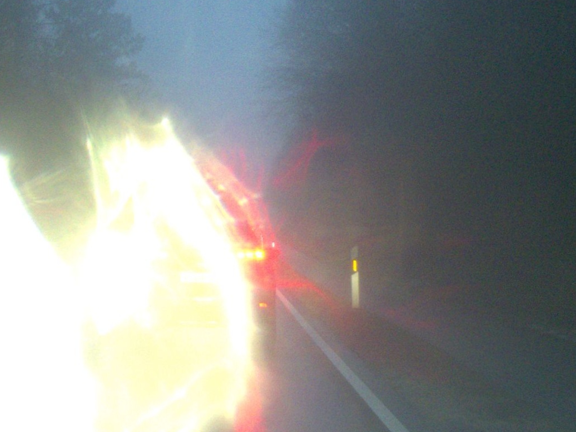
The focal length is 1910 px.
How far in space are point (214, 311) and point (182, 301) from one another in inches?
14.7

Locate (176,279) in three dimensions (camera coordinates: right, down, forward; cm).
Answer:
(-126, 72, 2148)

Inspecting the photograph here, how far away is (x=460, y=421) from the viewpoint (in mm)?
15121

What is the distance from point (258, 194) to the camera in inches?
845

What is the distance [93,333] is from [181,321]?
999 millimetres

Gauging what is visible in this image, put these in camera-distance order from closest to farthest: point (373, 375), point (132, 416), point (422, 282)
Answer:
1. point (373, 375)
2. point (132, 416)
3. point (422, 282)

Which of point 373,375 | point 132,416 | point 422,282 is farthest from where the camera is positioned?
point 422,282

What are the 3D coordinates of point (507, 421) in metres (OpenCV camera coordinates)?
(1.73, 1.62, 15.08)

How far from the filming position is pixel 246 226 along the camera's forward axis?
21.6 m

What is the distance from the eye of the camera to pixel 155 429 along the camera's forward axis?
21.4m

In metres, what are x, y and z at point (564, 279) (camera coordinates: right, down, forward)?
(6.87, 1.59, 47.62)

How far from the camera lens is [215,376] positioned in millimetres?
21581

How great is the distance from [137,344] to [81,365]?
0.68 meters

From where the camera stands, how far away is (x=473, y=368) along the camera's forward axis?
63.5 ft

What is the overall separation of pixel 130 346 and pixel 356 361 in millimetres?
3006

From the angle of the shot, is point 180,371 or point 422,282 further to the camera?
point 422,282

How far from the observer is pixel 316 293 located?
2163cm

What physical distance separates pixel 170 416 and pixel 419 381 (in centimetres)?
382

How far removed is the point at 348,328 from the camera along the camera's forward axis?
2155 centimetres

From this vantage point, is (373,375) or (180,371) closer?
(373,375)

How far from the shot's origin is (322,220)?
21523mm

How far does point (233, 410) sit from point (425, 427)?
7.97 metres
